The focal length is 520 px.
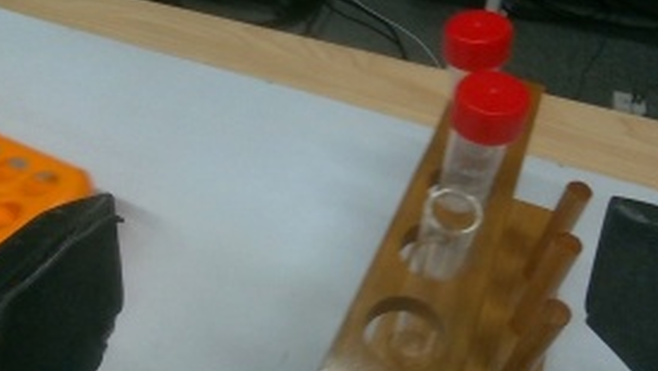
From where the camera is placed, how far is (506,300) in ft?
0.763

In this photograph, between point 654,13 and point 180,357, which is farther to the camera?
point 654,13

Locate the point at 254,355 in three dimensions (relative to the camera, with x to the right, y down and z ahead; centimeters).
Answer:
(-3.3, 7.6, 23.0)

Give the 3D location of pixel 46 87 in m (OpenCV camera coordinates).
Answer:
(-0.211, -0.073, 0.376)

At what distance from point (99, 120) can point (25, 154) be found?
0.100 metres

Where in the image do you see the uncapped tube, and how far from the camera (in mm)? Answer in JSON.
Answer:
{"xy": [446, 228], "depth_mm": 156}

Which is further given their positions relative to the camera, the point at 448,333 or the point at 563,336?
the point at 563,336

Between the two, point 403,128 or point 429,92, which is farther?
point 429,92

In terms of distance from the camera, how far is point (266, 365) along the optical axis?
0.744 ft

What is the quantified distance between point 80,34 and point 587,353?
42.8 cm

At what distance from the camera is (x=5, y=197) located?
23.1 cm

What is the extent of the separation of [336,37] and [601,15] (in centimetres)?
84.2

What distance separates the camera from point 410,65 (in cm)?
42.5

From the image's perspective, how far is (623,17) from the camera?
65.91 inches

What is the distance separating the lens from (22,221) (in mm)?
222

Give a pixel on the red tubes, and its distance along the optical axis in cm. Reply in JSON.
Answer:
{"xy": [482, 125], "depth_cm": 14.3}

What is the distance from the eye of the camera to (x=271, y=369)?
225 millimetres

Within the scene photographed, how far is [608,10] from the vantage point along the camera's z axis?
67.04 inches

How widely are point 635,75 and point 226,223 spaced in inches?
59.54
